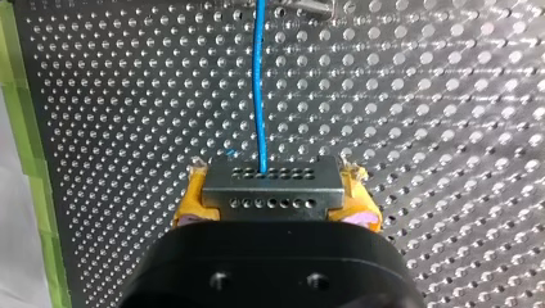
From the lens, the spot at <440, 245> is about 33.5 cm away.
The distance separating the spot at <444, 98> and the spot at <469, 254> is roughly 13.5 cm.
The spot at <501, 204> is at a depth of 30.7 cm.
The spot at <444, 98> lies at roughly 30.1 cm from the camera.
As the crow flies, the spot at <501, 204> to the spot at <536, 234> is 3.4 cm.
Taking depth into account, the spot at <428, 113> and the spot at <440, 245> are 11.7 cm apart.
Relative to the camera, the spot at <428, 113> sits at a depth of 30.9 cm.
